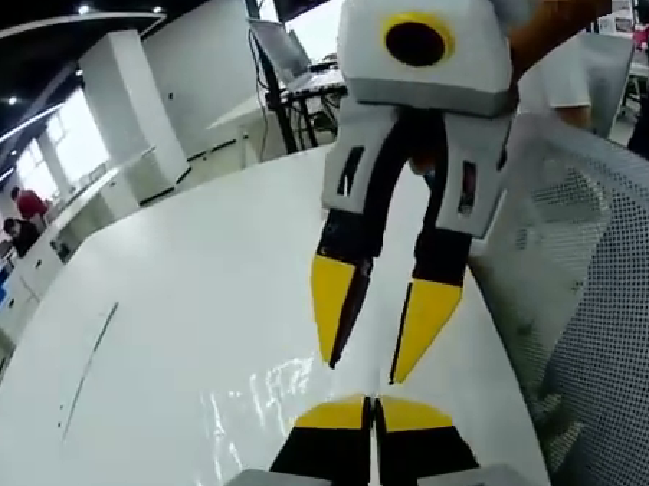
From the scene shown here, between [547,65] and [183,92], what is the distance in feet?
16.41

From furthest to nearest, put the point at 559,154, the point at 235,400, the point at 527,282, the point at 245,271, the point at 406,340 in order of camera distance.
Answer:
the point at 245,271 > the point at 235,400 > the point at 527,282 > the point at 559,154 > the point at 406,340

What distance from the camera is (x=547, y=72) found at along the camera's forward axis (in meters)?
0.45

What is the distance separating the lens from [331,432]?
0.254 ft

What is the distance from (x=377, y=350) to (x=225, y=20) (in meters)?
5.02

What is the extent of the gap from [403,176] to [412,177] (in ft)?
0.06

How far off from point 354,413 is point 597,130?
36.83 inches

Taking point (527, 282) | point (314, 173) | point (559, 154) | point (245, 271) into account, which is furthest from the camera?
point (314, 173)

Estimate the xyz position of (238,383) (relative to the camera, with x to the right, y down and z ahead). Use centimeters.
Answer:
(-9.1, 14.0, 27.7)

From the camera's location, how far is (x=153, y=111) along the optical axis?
355.1 centimetres

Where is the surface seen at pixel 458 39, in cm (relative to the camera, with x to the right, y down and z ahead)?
(4.6, -7.7, 8.6)

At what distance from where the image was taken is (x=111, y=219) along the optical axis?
260.2cm

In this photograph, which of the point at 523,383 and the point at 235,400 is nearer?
the point at 523,383

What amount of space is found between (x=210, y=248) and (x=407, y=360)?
458 millimetres

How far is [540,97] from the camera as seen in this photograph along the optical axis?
1.589 ft

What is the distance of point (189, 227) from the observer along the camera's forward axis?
2.043 ft

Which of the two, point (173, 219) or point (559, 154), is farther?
point (173, 219)

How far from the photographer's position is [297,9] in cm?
135.9

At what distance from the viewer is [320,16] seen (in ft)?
11.21

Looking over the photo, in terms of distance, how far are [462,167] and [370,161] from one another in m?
0.04

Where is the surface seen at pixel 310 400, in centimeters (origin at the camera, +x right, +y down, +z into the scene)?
(-1.6, 13.7, 24.2)

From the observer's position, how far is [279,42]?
0.80m

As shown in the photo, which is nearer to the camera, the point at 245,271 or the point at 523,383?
the point at 523,383
